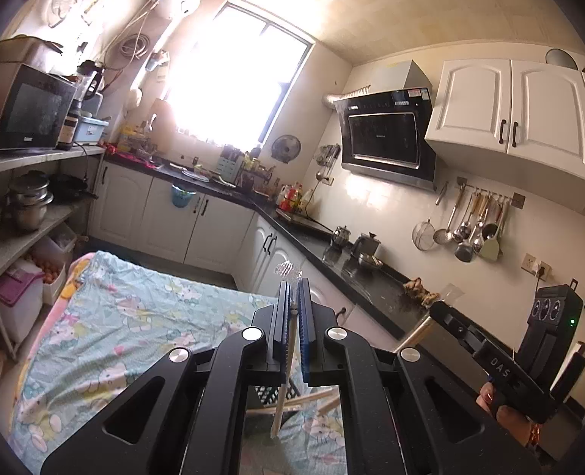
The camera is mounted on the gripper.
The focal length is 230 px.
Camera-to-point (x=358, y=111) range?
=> Approximately 142 cm.
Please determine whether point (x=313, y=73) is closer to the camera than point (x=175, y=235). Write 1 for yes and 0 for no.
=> 0
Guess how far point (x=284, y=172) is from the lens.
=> Its depth is about 230 cm.
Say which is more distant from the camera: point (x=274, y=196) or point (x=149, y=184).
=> Looks like point (x=274, y=196).
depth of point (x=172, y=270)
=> Roughly 156 cm.
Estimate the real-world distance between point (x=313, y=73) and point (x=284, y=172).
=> Around 118 cm, point to point.
